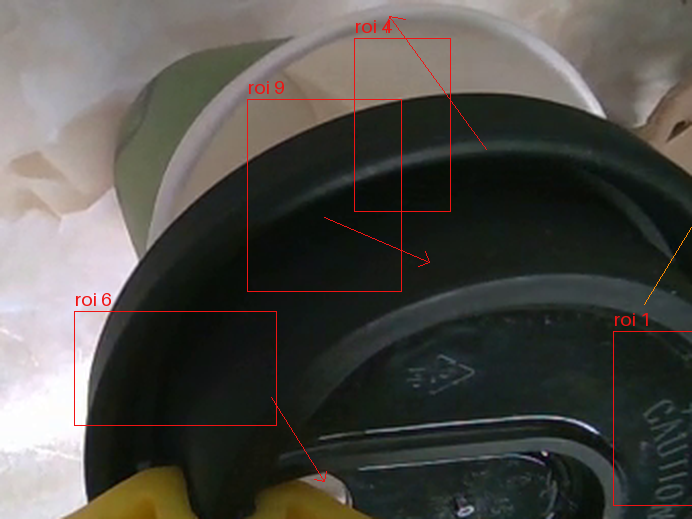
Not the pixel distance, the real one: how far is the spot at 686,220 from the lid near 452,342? approximately 3.4 cm
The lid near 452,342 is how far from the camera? approximately 8.5 cm
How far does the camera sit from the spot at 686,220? approximately 9.9 cm
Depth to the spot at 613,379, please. approximately 9.4 cm
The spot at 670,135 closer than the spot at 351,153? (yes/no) no
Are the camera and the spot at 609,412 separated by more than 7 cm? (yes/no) yes
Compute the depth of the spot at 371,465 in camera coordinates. approximately 8.8 cm
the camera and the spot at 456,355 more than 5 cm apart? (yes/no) yes
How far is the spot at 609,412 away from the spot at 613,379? approximately 0.5 cm
